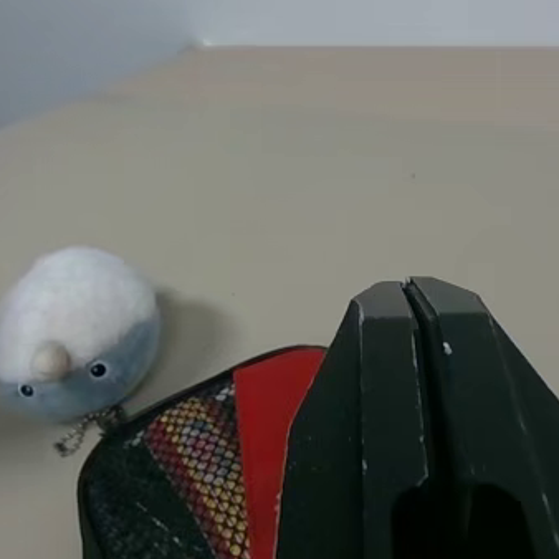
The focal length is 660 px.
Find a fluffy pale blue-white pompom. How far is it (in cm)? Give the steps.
Pixel: (73, 339)
Edge pixels: (16, 409), (130, 267)
Apparent size = sqrt((130 - 16)^2 + (409 - 267)^2) = 182 px
Physical size ≈ 7.4 cm
Depth = focal length * physical size / apparent size = 660 * 7.4 / 182 = 26.8 cm
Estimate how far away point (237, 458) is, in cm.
21.2
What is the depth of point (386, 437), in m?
0.064
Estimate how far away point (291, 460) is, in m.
0.063
